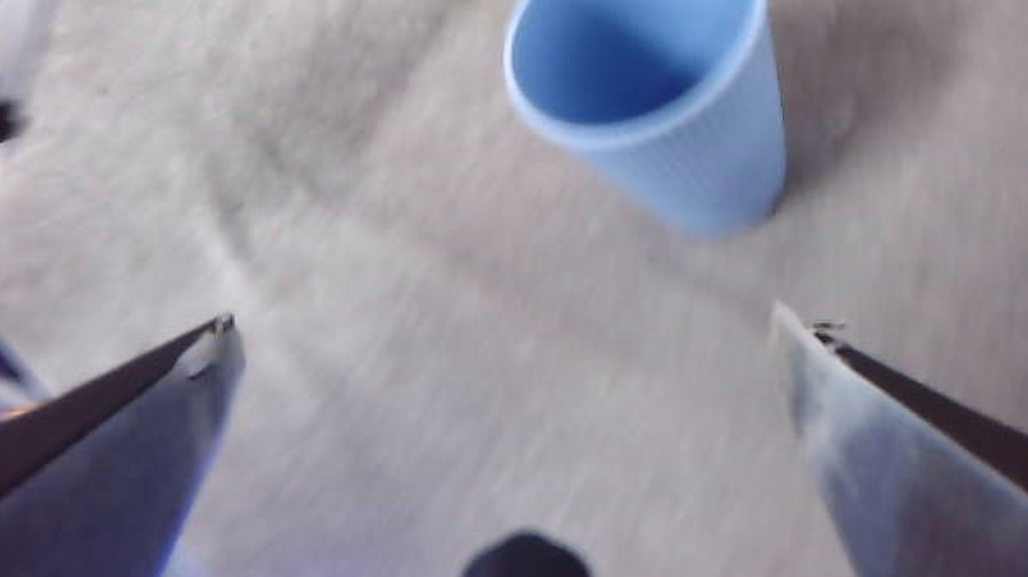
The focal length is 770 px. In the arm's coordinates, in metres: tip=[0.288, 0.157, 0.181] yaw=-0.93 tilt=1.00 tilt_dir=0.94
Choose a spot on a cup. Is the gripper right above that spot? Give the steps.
Cup: at (640, 60)
Where the gripper would land: (720, 510)
Gap right in the picture ≈ 0.004 m
Gap up in the picture ≈ 0.151 m
Picture right, in the arm's axes = (cos(yaw), sin(yaw)) = (cos(-0.93), sin(-0.93)) = (0.598, -0.802)
Picture up, in the arm's axes = (-sin(yaw), cos(yaw)) = (0.802, 0.598)
Move = gap right · picture right + gap up · picture up = 0.004 · (0.598, -0.802) + 0.151 · (0.802, 0.598) = (0.123, 0.087) m
Goal = tip + move = (0.288, 0.157) + (0.123, 0.087) = (0.411, 0.244) m
Length of the move = √(0.123² + 0.087²) = 0.151 m
Lined up (within 0.02 m)? 0.151 ≥ 0.02, so no
